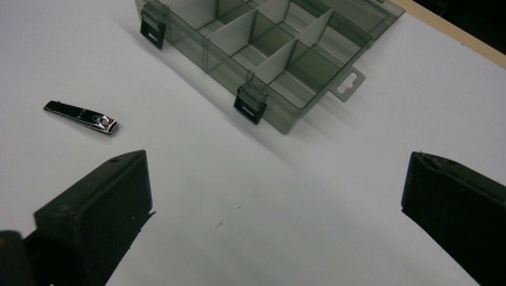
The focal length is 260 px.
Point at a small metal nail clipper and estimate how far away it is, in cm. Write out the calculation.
Position in the image: (82, 117)
Edge pixels: (47, 104), (117, 128)
Size in the image = sqrt((117 - 47)**2 + (128 - 104)**2) = 74 px
Physical size ~ 5.7 cm
Depth = focal length * physical size / size in the image = 260 * 5.7 / 74 = 20.0 cm
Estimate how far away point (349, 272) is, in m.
0.18
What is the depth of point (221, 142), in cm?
21.3
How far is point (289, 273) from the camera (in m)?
0.17
